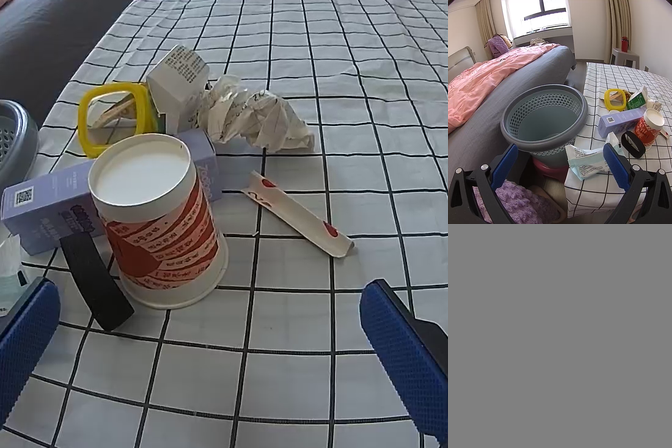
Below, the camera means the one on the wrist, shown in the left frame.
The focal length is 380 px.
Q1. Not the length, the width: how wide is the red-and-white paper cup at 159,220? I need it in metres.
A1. 0.055

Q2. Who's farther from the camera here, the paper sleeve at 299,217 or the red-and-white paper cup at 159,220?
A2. paper sleeve

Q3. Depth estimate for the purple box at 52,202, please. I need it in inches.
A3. 8.9

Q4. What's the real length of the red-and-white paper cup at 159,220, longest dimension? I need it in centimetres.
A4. 10.0

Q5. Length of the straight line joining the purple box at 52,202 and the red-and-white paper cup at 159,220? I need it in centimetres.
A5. 9.5

